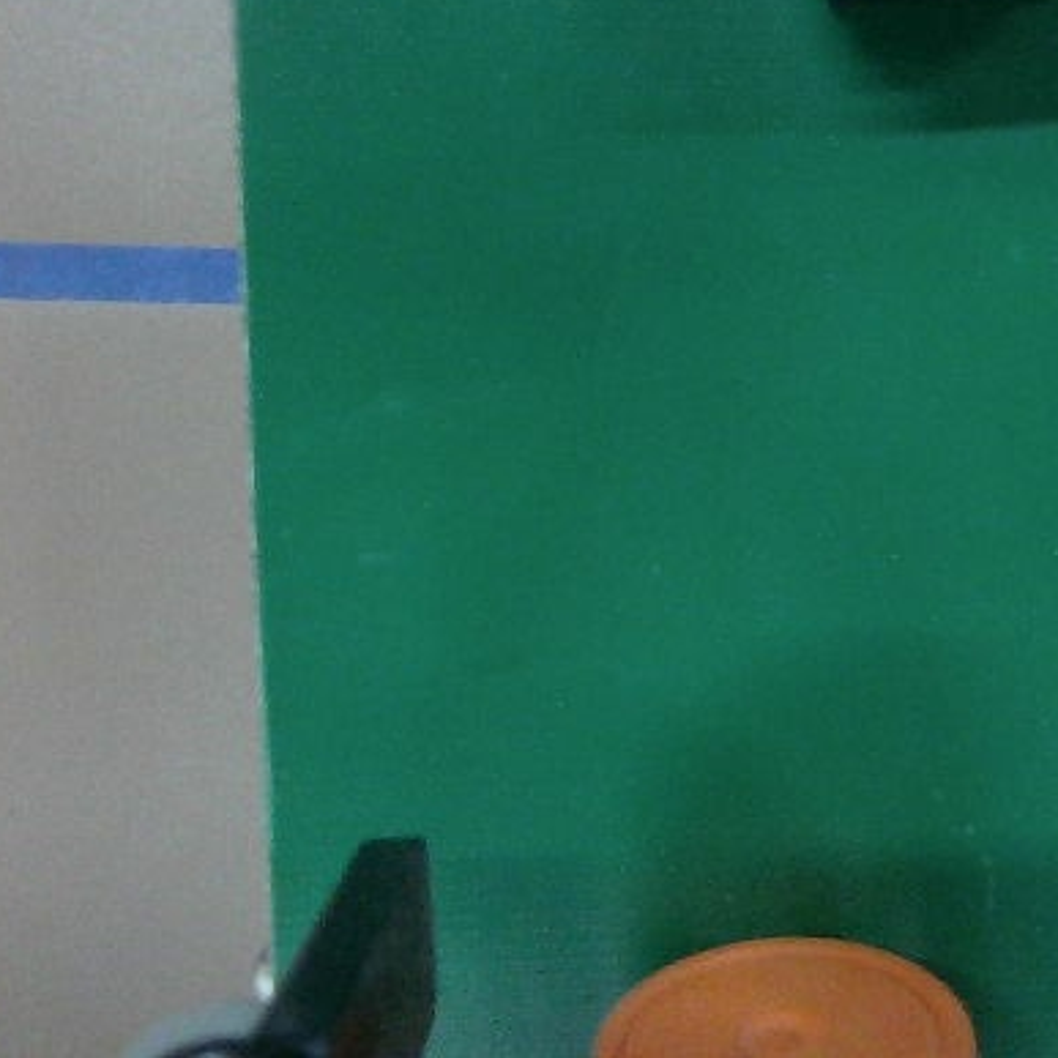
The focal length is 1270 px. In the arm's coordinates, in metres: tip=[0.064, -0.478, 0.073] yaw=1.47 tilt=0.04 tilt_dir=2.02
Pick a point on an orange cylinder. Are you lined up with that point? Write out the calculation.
Orange cylinder: pixel (775, 1010)
Where the gripper would land: (800, 832)
Offset right in the picture ≈ -0.004 m
Offset up in the picture ≈ -0.022 m
Picture right, in the arm's axes = (cos(yaw), sin(yaw)) = (cos(1.47), sin(1.47)) = (0.101, 0.995)
Picture up, in the arm's axes = (-sin(yaw), cos(yaw)) = (-0.995, 0.101)
Move = offset right × picture right + offset up × picture up = -0.004 × (0.101, 0.995) + (-0.022) × (-0.995, 0.101) = (0.021, -0.006) m
Target = tip + move = (0.064, -0.478) + (0.021, -0.006) = (0.085, -0.484) m
Distance to move = √(0.021² + (-0.006)²) = 0.022 m
Lined up (within 0.02 m)? 0.022 ≥ 0.02, so no
